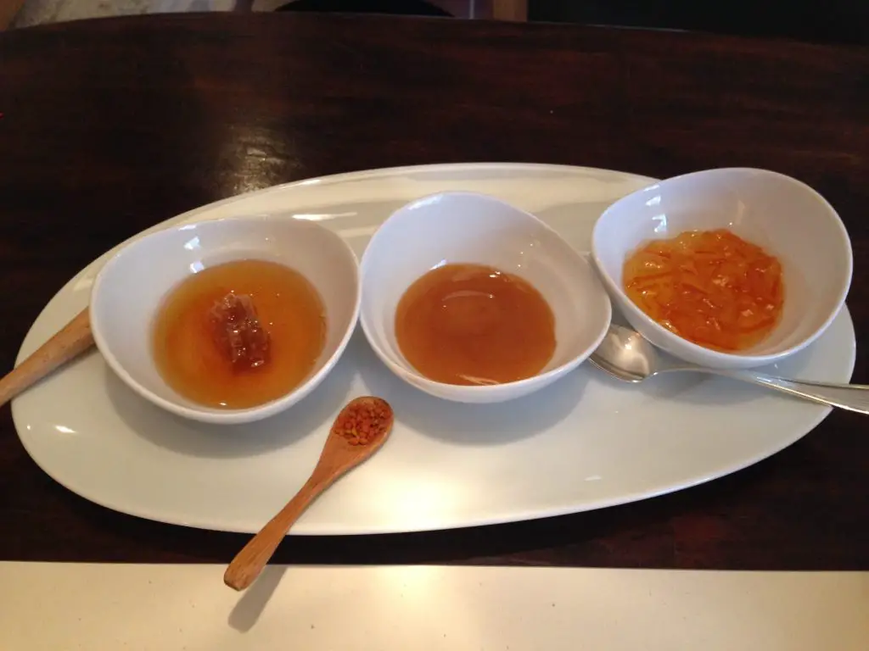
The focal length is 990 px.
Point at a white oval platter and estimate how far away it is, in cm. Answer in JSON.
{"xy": [426, 436], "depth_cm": 39.6}
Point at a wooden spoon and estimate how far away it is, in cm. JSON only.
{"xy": [322, 477], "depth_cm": 37.7}
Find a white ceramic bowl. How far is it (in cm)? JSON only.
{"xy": [197, 252], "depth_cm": 43.6}
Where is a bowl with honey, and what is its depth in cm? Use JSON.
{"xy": [226, 314], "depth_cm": 41.0}
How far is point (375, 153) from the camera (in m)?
0.513
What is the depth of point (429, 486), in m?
0.382
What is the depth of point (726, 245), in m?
0.449
